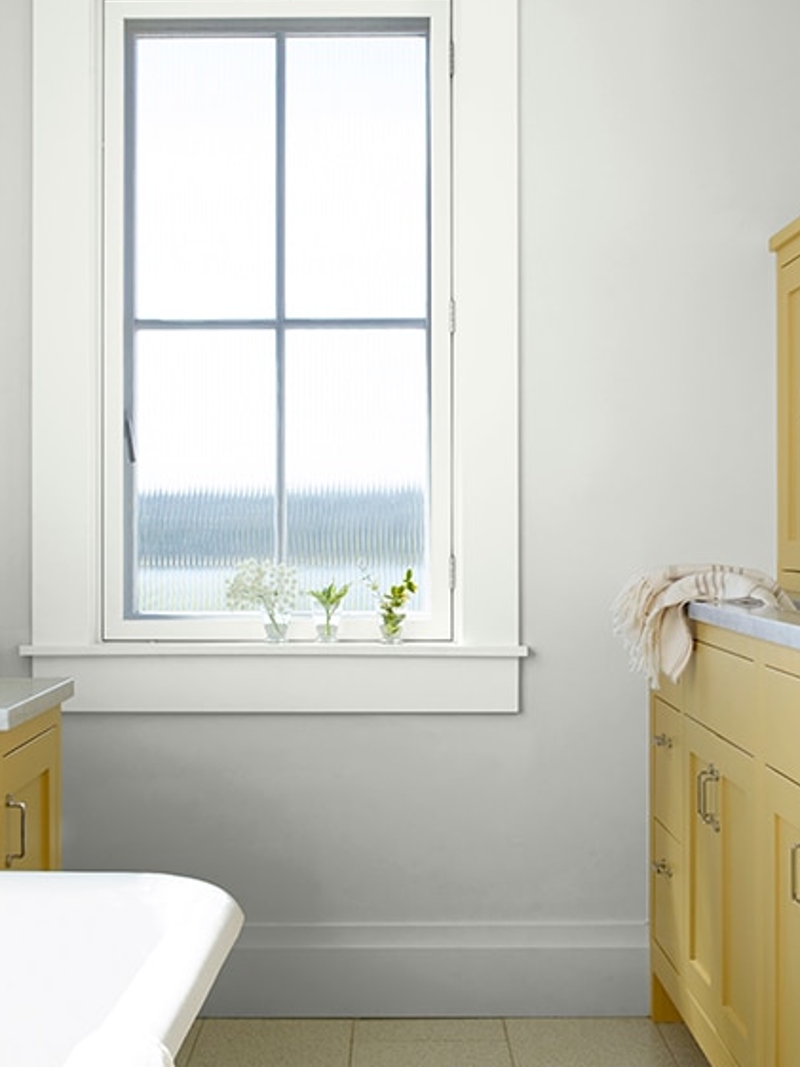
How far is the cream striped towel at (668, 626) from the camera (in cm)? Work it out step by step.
Edges: (632, 664), (768, 577)
Physical size ≈ 32.7 cm
Apparent size = √((768 - 632)² + (664 - 577)²) = 161 px
Focal length ≈ 1510 px
Depth = focal length · physical size / apparent size = 1510 · 32.7 / 161 = 306.7 cm
